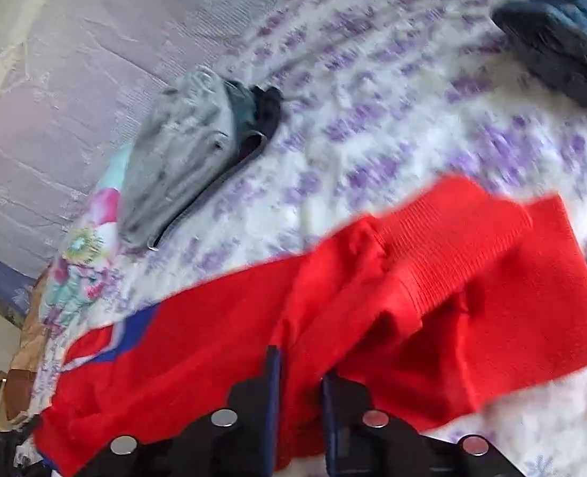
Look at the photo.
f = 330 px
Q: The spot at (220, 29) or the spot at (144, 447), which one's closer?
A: The spot at (144, 447)
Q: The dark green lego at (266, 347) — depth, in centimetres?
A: Not in this picture
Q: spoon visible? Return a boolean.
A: False
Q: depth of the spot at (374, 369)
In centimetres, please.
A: 11.0 centimetres
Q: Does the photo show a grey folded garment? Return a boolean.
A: True
